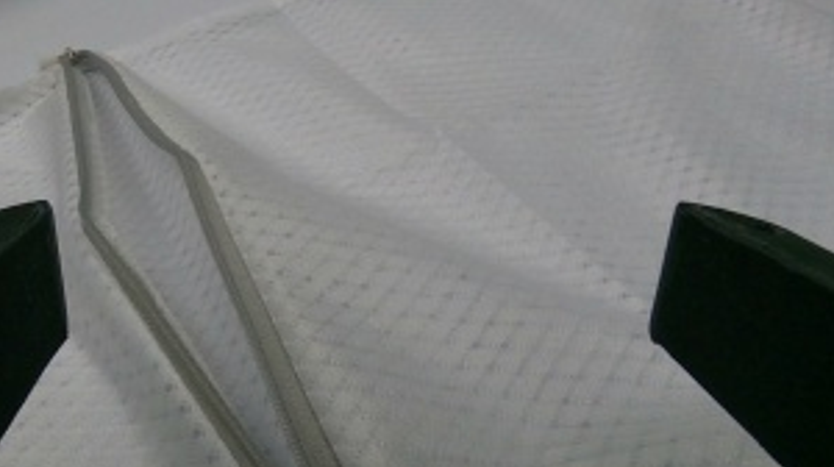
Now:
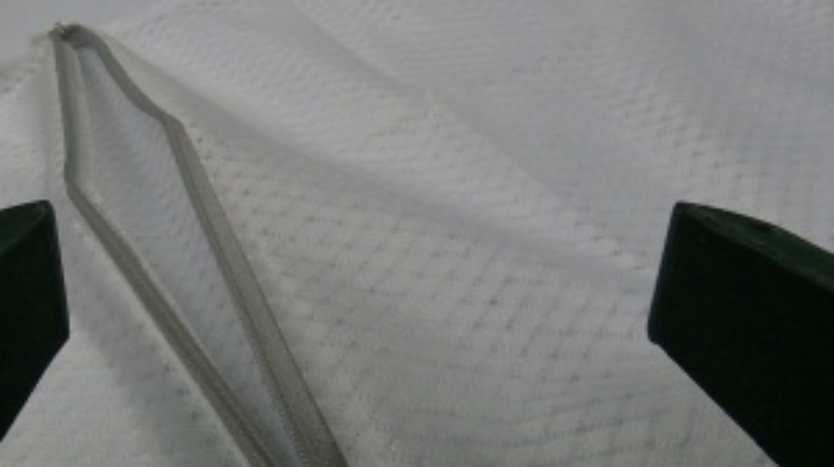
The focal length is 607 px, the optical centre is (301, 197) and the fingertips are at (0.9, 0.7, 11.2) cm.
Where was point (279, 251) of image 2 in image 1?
[295, 292]
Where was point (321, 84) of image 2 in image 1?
[330, 117]
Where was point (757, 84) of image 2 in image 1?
[759, 127]
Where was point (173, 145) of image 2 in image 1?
[187, 180]
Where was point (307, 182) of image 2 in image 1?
[321, 221]
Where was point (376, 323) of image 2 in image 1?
[392, 367]
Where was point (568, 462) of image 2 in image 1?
out of view
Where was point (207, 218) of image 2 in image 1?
[221, 256]
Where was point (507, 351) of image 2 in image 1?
[521, 397]
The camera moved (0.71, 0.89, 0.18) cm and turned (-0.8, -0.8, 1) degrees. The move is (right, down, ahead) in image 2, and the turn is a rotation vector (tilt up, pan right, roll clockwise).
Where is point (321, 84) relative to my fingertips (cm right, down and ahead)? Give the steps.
In image 1: (330, 117)
Lens distortion: small
Corrected for the turn = (330, 117) rotated by (0.8, 0.8, -1) degrees = (337, 108)
Shift in y = 108 - 84 = 24 px
Pixels from centre = 108 - 197 = -89 px
Depth = (focal length * move down - pixels from centre * move ahead) / shift = (607 * 0.89 - (-89) * 0.18) / 24 = (540.23 - (-16.02)) / 24 = 556.25 / 24 = 23.2 cm
Right of the camera = (x - centre x) * depth / focal length = (321 - 301) * 23.2 / 607 = 0.8 cm
Down from the camera = (y - centre y) * depth / focal length = (84 - 197) * 23.2 / 607 = -4.3 cm
Offset = (right, down, depth) - fingertips = (0.8, -4.3, 23.2) - (0.9, 0.7, 11.2) = (-0.1, -5.0, 12.0) cm
If I closed now, would that point be between the fingertips? no
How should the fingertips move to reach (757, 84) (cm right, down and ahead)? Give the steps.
In image 1: (759, 127)
Lens distortion: small
Corrected for the turn = (759, 127) rotated by (0.8, 0.8, -1) degrees = (772, 109)
Shift in y = 109 - 84 = 25 px
Pixels from centre = 109 - 197 = -88 px
Depth = (focal length * move down - pixels from centre * move ahead) / shift = (607 * 0.89 - (-88) * 0.18) / 25 = (540.23 - (-15.84)) / 25 = 556.07 / 25 = 22.2 cm
Right of the camera: about 16.9 cm
Down from the camera: about -4.2 cm
Offset = (right, down, depth) - fingertips = (16.9, -4.2, 22.2) - (0.9, 0.7, 11.2) = (16.0, -4.9, 11.0) cm
If I closed now, would that point be between the fingertips? no
